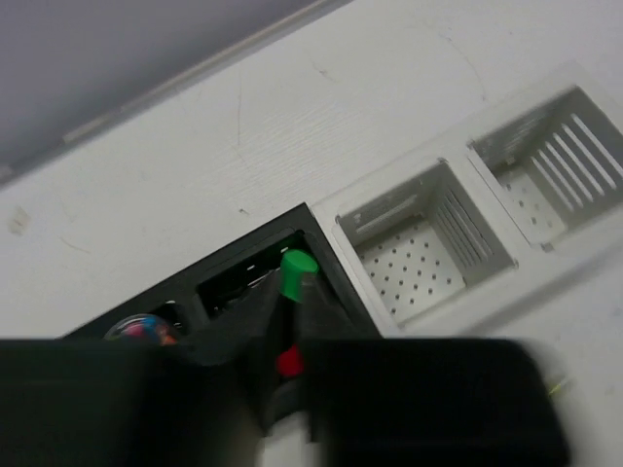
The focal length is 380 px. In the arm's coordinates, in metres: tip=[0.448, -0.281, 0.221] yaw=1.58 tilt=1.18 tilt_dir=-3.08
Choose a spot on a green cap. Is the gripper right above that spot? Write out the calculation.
Green cap: pixel (297, 263)
Going straight down, the gripper lands at: (328, 321)
Error right in the image ≈ -0.010 m
Error up in the image ≈ 0.027 m
Image right, in the arm's axes = (cos(yaw), sin(yaw)) = (cos(1.58), sin(1.58)) = (-0.009, 1.000)
Image up, in the arm's axes = (-sin(yaw), cos(yaw)) = (-1.000, -0.009)
Move = error right * image right + error up * image up = -0.010 * (-0.009, 1.000) + 0.027 * (-1.000, -0.009) = (-0.027, -0.010) m
Target = tip + move = (0.448, -0.281) + (-0.027, -0.010) = (0.421, -0.291) m
Length of the move = sqrt((-0.027)^2 + (-0.010)^2) = 0.029 m
Lined up (within 0.02 m)? 0.029 >= 0.02, so no
